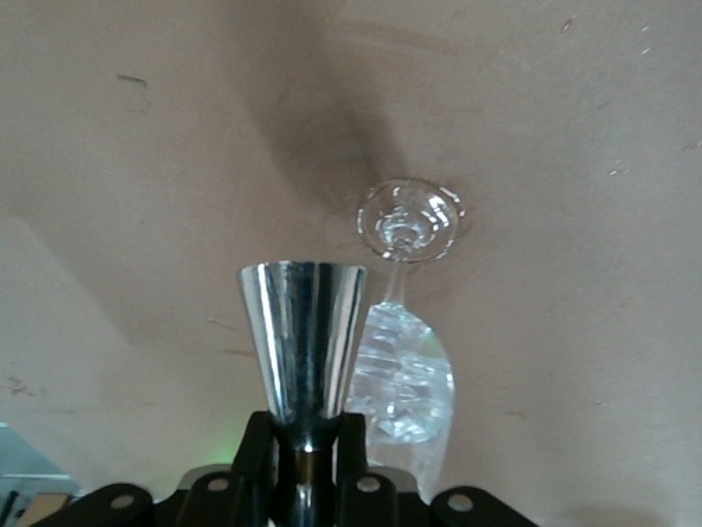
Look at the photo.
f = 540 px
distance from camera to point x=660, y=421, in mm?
462

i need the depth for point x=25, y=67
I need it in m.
0.346

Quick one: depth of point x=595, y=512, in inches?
22.9

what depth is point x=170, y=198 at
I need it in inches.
15.7

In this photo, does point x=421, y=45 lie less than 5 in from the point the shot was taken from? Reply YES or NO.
NO

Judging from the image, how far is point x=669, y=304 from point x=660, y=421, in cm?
14.3

